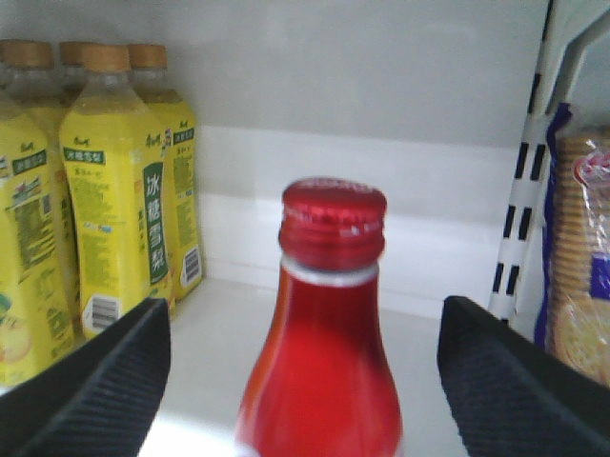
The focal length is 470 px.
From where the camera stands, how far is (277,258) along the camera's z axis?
0.448 m

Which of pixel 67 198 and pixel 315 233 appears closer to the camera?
pixel 315 233

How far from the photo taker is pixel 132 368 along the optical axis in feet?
0.310

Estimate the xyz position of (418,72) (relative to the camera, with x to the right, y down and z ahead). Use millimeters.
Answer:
(87, -108, 358)

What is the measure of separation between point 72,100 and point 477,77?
11.81 inches

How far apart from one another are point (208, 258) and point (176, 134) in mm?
135

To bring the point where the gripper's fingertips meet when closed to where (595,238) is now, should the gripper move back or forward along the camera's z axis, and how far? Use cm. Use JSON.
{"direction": "forward", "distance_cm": 15.9}

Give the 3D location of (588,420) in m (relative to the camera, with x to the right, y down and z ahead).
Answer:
(0.040, 0.029, 0.066)

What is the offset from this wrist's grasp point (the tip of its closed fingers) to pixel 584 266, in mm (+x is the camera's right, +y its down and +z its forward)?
(168, 1, 163)

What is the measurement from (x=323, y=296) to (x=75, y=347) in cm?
30.9

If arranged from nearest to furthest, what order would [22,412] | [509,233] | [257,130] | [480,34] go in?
[22,412] < [480,34] < [509,233] < [257,130]

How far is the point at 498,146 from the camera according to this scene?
359 mm

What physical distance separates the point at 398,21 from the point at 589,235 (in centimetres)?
19.8

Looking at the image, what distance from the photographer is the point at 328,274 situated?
4.40 inches

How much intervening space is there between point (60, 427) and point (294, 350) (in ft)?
0.203

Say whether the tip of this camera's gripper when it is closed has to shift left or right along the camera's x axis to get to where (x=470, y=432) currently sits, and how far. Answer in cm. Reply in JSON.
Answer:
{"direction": "right", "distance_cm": 3.6}

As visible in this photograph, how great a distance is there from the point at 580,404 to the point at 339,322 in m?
0.056

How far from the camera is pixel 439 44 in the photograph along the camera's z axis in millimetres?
348

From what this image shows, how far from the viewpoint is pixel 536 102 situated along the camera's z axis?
343 mm

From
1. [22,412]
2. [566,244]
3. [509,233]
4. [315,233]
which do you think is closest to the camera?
[22,412]

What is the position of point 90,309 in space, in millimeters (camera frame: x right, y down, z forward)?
(-159, 71, 353)

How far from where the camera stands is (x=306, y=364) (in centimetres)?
11.9

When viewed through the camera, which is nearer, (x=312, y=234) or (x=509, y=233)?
(x=312, y=234)

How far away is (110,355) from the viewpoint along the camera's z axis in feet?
0.285

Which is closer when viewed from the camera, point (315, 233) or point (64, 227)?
point (315, 233)

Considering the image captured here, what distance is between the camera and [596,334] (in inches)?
11.01

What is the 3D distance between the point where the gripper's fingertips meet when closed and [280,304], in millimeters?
9
